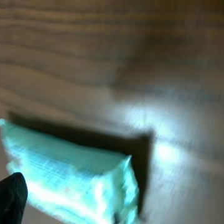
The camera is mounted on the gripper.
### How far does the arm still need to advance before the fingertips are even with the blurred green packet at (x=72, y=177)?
26 mm

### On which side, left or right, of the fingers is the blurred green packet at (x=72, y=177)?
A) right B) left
B) left

